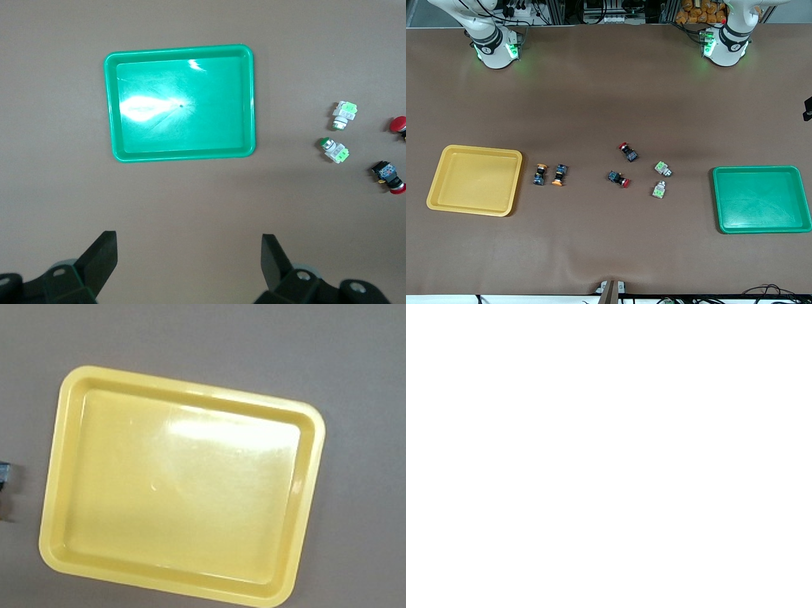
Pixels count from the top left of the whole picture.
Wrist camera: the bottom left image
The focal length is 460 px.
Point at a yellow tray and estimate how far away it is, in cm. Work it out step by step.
Pixel: (178, 491)
Endpoints: (50, 465), (309, 510)
Apparent size = sqrt((309 - 50)^2 + (510 - 465)^2) = 263 px
True size ≈ 32.9 cm
Distance = focal length * true size / apparent size = 460 * 32.9 / 263 = 57.5 cm
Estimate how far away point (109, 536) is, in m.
0.61
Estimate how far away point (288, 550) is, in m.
0.58
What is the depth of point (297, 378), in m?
0.58
